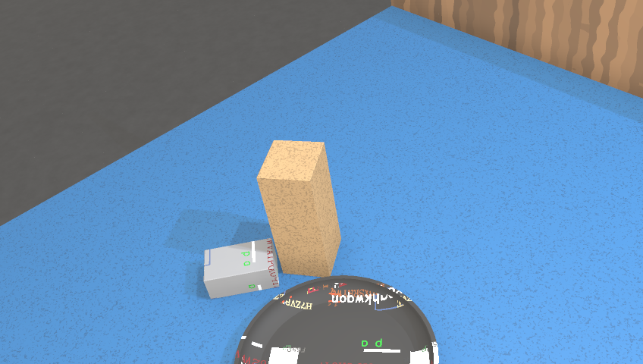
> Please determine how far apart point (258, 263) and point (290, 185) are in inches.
4.8 in
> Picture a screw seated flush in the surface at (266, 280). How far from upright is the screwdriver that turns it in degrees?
90°
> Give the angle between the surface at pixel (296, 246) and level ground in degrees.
90°
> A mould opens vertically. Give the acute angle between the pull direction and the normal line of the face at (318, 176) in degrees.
90°
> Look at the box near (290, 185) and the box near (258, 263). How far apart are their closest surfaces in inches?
0.2 in
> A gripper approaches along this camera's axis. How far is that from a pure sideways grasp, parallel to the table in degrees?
41°
